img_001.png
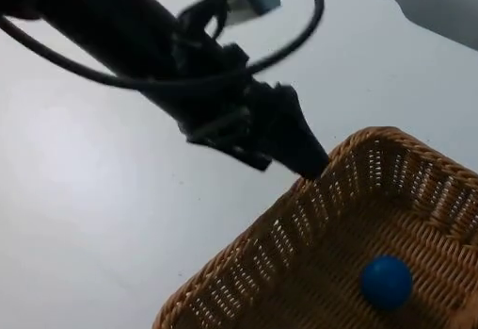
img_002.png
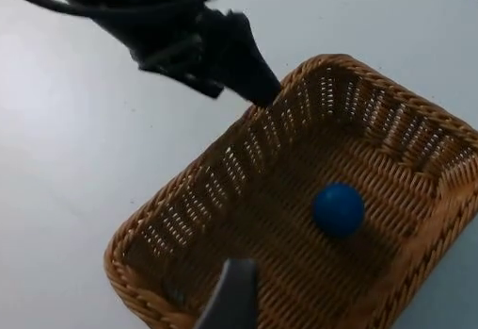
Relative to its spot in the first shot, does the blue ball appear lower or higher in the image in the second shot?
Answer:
Higher.
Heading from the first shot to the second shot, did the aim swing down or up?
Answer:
Down.
